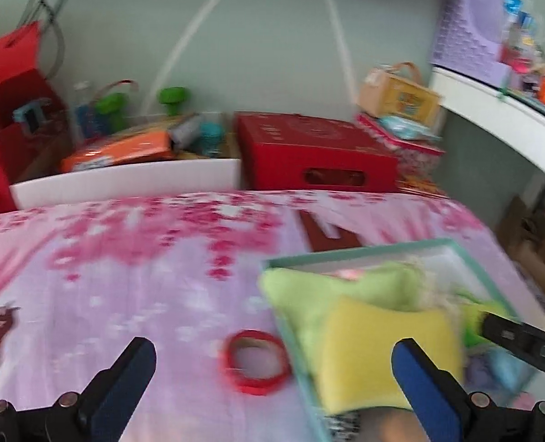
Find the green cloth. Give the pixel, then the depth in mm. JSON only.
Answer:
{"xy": [318, 293], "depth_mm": 228}

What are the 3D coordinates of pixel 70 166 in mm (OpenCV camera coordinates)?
(-367, -115, 408)

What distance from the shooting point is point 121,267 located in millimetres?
267

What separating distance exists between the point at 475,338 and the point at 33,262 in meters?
0.472

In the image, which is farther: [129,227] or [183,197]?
[183,197]

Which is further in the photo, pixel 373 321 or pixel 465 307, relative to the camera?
pixel 465 307

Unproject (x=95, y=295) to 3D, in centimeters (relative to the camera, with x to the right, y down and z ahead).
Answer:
(-17.8, 6.8, 23.2)

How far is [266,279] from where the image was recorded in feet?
0.804

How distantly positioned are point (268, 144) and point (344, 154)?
0.156 m

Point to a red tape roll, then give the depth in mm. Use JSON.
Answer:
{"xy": [257, 362], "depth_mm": 206}

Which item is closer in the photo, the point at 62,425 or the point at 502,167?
the point at 62,425

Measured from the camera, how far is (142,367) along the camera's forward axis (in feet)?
0.277

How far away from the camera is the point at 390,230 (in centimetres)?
39.0

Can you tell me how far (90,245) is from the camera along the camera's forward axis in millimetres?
285

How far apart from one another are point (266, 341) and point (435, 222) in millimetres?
379

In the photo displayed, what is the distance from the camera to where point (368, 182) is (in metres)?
0.573

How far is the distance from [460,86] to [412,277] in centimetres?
68.3

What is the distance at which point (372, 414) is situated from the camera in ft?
0.568

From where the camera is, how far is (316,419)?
0.154 m
